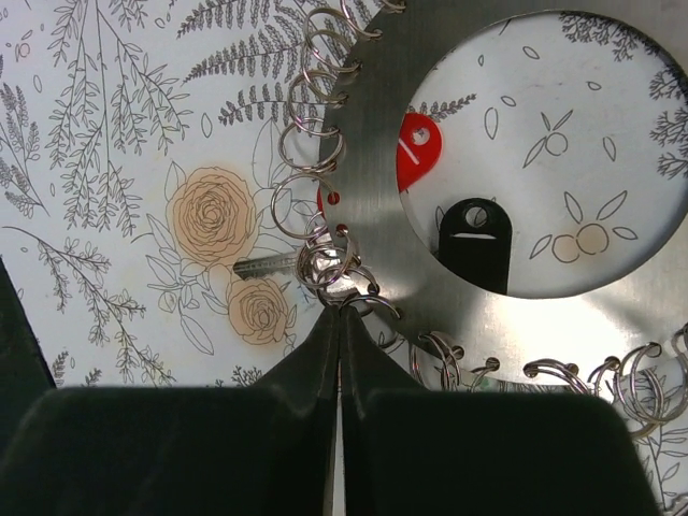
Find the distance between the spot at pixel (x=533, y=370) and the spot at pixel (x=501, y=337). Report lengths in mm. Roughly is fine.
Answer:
14
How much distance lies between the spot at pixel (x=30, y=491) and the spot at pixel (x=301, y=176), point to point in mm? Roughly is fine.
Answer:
134
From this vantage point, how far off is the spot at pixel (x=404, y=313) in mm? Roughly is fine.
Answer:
143
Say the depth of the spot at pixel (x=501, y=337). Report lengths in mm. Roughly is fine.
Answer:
135
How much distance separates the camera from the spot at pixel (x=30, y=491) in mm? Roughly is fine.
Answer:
29
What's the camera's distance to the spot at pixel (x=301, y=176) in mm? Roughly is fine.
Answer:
155
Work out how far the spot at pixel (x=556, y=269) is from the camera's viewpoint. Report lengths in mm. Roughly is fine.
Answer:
133
